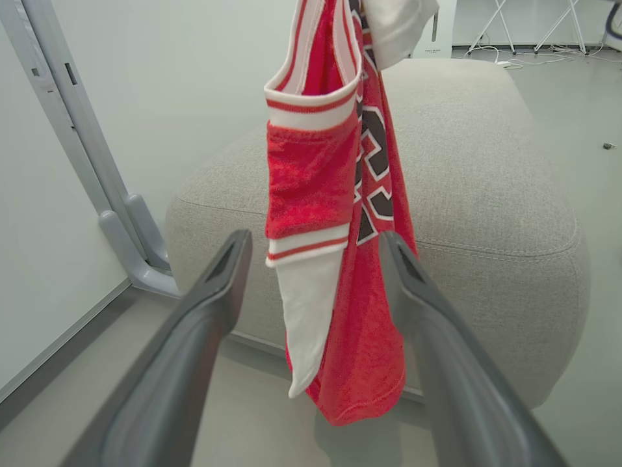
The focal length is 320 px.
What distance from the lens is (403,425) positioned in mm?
491

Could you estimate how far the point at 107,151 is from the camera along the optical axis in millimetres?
604

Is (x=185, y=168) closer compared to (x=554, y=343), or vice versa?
(x=554, y=343)

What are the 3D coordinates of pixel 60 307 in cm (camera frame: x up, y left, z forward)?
(-13.5, 45.6, 56.2)

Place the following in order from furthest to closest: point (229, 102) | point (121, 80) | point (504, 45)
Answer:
1. point (504, 45)
2. point (229, 102)
3. point (121, 80)

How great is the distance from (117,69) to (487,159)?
666 mm

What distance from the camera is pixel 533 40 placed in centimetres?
300.3

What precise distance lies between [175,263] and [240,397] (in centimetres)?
25.4

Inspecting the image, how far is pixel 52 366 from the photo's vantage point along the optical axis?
1.964 feet

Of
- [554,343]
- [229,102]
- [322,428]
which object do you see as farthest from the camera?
[229,102]

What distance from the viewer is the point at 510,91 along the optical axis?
67.2 centimetres

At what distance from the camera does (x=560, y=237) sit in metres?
0.315

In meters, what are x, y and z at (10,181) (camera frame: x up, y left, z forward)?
(0.080, 0.459, 0.460)

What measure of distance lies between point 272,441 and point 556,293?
429 millimetres

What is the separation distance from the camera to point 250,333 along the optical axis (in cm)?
48.7

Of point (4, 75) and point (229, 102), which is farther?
point (229, 102)

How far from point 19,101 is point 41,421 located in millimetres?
523

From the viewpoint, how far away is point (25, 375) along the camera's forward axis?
1.704 ft

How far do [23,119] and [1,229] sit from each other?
17.3cm

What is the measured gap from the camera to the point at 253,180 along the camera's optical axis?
427 mm

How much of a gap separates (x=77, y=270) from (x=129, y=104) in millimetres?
343

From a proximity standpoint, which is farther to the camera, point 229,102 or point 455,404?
point 229,102

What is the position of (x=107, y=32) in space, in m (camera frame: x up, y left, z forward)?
(0.374, 0.378, 0.558)
